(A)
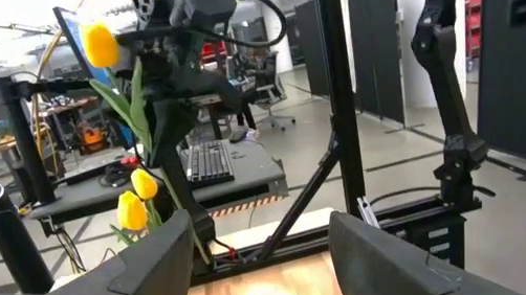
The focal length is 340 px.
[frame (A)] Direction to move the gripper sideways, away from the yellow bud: right.
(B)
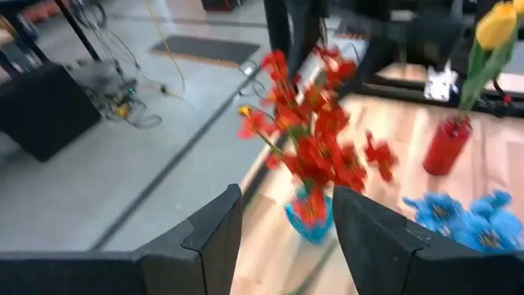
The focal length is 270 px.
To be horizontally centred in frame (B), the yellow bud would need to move left.
